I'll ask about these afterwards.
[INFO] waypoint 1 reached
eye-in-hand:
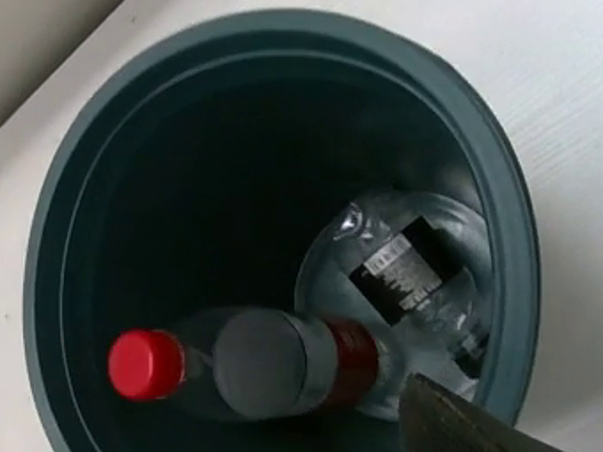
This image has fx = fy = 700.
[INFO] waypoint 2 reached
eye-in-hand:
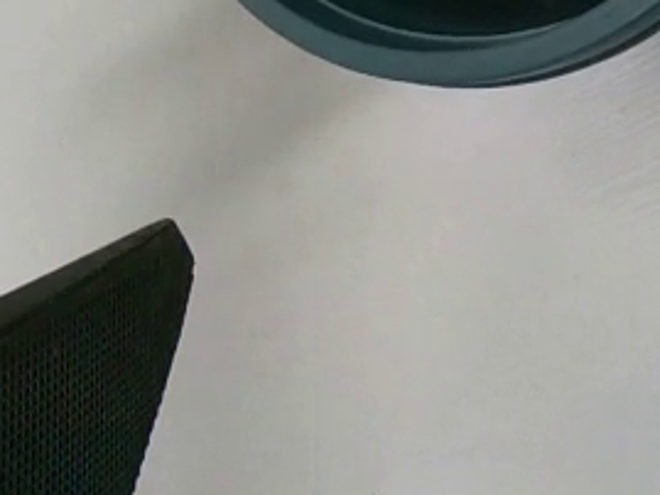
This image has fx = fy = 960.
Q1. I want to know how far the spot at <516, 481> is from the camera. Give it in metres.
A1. 0.550

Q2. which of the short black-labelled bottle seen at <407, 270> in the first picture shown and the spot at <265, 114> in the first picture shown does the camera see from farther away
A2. short black-labelled bottle seen at <407, 270> in the first picture shown

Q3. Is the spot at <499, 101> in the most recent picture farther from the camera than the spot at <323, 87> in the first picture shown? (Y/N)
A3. Y.

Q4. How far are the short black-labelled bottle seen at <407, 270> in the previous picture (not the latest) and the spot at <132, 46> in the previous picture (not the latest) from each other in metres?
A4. 0.345

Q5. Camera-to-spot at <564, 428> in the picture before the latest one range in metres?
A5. 0.446

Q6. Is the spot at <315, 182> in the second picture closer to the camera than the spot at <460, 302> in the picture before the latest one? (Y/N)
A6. N.

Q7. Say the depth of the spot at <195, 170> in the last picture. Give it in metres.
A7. 0.679

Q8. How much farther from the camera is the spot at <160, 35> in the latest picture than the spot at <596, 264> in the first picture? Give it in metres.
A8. 0.230

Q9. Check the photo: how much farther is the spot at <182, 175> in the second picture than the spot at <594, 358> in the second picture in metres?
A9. 0.178

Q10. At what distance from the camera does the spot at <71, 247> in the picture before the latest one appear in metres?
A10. 0.331

